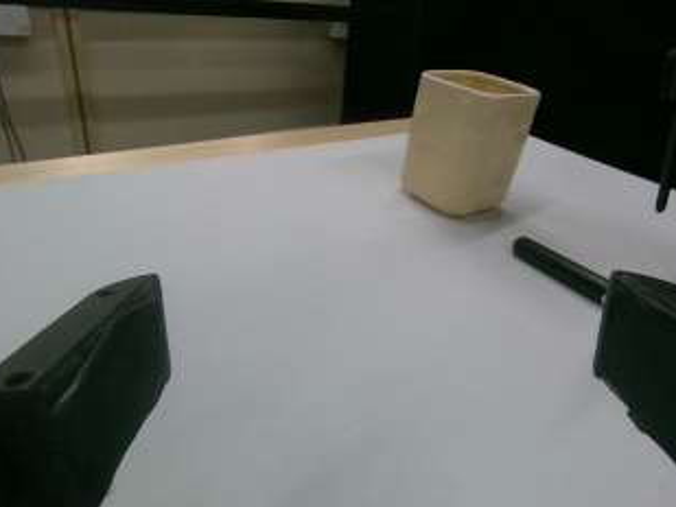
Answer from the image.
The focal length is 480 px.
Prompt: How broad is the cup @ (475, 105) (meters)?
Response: Something like 0.093 m.

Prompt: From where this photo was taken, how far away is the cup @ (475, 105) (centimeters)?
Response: It's roughly 36.1 cm from the lens.

